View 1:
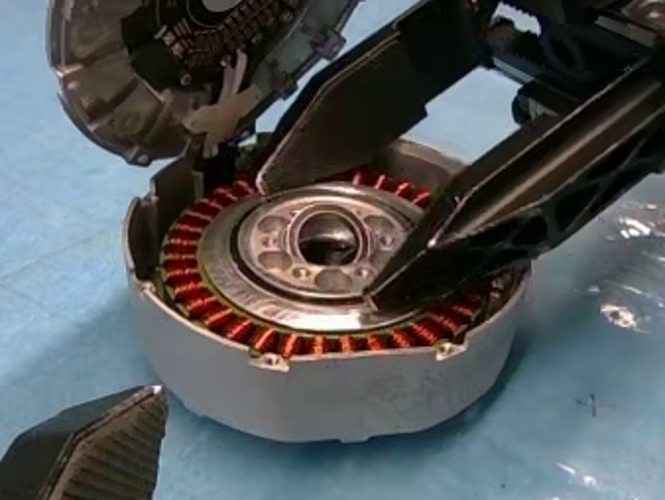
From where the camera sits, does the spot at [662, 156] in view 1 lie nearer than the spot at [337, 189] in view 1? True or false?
true
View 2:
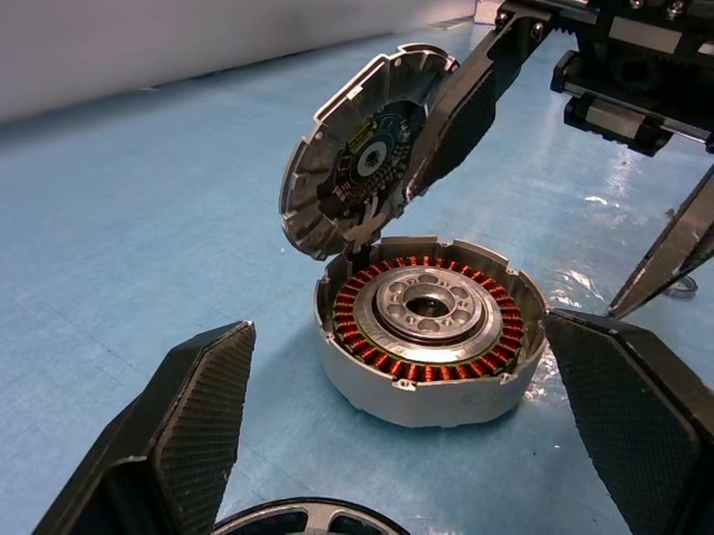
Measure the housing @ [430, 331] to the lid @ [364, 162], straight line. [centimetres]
6.9 centimeters
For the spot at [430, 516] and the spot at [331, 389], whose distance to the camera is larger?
the spot at [331, 389]
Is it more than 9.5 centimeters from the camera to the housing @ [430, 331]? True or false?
true
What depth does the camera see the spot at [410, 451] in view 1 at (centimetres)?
17.3 centimeters
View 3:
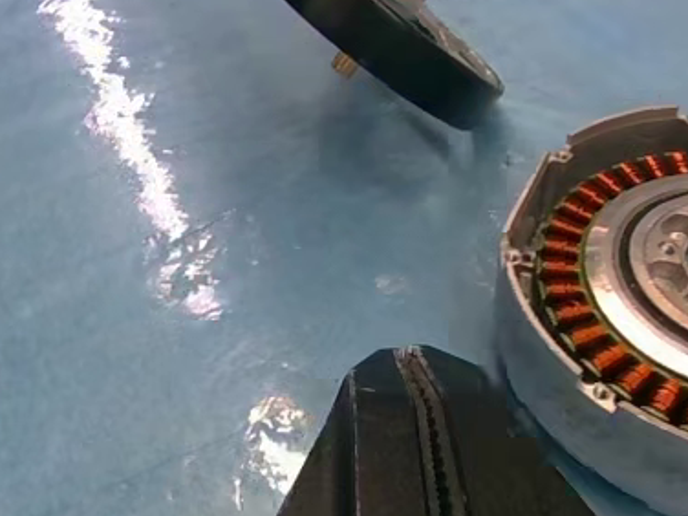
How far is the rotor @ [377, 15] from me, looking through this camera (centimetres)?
19.0 centimeters
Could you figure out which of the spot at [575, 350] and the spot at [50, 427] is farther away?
the spot at [50, 427]
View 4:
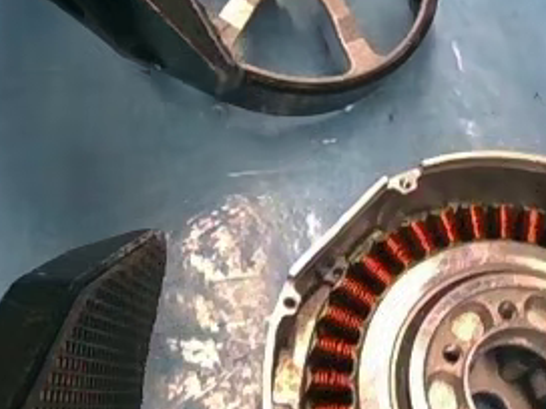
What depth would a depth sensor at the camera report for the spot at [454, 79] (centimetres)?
21.3 centimeters
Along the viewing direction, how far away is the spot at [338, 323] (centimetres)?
14.9 centimeters
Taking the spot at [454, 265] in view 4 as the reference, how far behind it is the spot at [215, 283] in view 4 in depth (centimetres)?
2.5 centimeters
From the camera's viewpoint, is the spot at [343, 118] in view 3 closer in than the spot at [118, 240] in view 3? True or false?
false
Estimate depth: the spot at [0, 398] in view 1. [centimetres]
18.1 centimeters
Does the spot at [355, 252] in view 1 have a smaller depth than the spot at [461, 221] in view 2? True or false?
true
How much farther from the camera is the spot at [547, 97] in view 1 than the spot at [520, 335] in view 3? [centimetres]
5.0 centimeters
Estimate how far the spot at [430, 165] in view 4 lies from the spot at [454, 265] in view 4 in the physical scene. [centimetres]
2.1 centimeters
